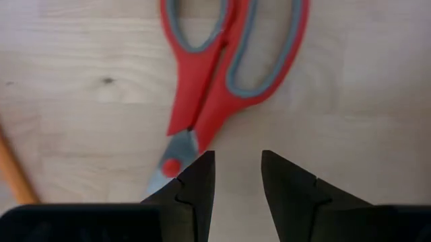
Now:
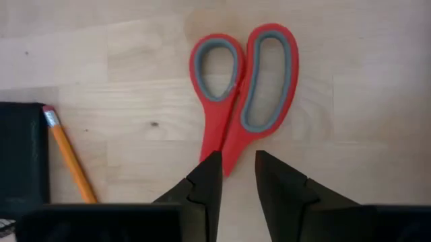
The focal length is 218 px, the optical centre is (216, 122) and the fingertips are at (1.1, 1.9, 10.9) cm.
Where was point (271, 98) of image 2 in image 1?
[266, 55]
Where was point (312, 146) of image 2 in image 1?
[311, 118]
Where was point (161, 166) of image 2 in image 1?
[116, 136]
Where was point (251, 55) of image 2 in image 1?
out of view
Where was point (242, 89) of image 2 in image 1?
[231, 39]
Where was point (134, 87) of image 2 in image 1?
[80, 26]
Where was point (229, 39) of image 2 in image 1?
out of view
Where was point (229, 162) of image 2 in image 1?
[208, 134]
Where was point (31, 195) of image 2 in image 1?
out of view
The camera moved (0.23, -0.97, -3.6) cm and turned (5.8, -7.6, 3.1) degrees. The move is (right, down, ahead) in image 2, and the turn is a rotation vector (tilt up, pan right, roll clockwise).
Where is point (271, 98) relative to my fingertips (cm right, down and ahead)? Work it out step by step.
In image 1: (266, 55)
Lens distortion: small
With the camera's turn undone = (266, 55) rotated by (-5.8, 7.6, -3.1) degrees = (293, 73)
Parallax in y = 73 − 98 = -25 px
Pixels from centre = 73 − 122 = -49 px
Depth = (focal length × move down − pixels from centre × move ahead) / parallax = (218 × (-0.97) − (-49) × (-3.6)) / (-25) = (-211.46 − 176.4) / (-25) = -387.86 / (-25) = 15.5 cm
Right of the camera = (x − centre x) × depth / focal length = (271 − 216) × 15.5 / 218 = 3.9 cm
Down from the camera = (y − centre y) × depth / focal length = (98 − 122) × 15.5 / 218 = -1.7 cm
Offset = (right, down, depth) − fingertips = (3.9, -1.7, 15.5) − (1.1, 1.9, 10.9) = (2.8, -3.6, 4.6) cm
Is that point where the fingertips would close? no
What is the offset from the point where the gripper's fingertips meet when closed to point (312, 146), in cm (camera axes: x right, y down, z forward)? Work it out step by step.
In image 1: (311, 118)
Lens distortion: small
With the camera's turn undone = (311, 118) rotated by (-5.8, 7.6, -3.1) degrees = (348, 134)
Parallax in x = 348 − 312 = 36 px
Pixels from centre = 348 − 216 = 132 px
Depth = (focal length × move right − pixels from centre × move ahead) / parallax = (218 × 0.23 − 132 × (-3.6)) / 36 = (50.14 − (-475.2)) / 36 = 525.34 / 36 = 14.6 cm
Right of the camera = (x − centre x) × depth / focal length = (312 − 216) × 14.6 / 218 = 6.4 cm
Down from the camera = (y − centre y) × depth / focal length = (146 − 122) × 14.6 / 218 = 1.6 cm
Offset = (right, down, depth) − fingertips = (6.4, 1.6, 14.6) − (1.1, 1.9, 10.9) = (5.3, -0.3, 3.7) cm
Is that point where the fingertips would close? no
